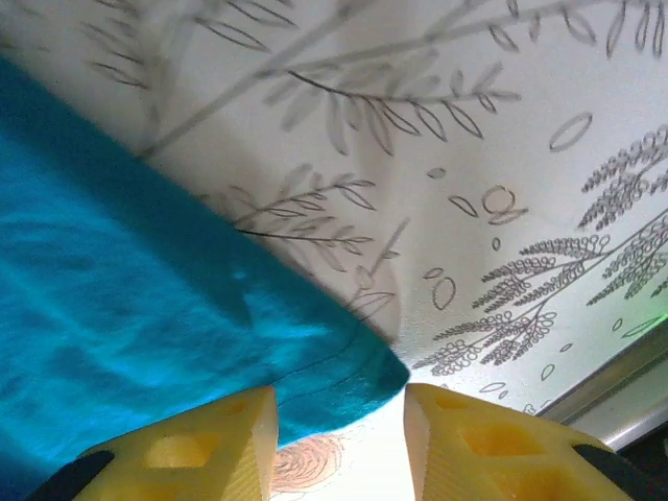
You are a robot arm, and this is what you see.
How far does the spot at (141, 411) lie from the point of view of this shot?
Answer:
About 104 mm.
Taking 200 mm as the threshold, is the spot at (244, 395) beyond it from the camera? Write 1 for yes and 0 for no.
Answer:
0
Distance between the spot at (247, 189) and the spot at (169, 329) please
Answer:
About 39 mm.
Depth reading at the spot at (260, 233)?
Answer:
About 80 mm.
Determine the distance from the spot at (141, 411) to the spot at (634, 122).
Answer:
About 126 mm.
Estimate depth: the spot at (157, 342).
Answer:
About 92 mm.
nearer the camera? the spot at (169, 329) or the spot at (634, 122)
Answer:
The spot at (634, 122).
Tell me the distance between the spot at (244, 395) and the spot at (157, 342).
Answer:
About 25 mm.
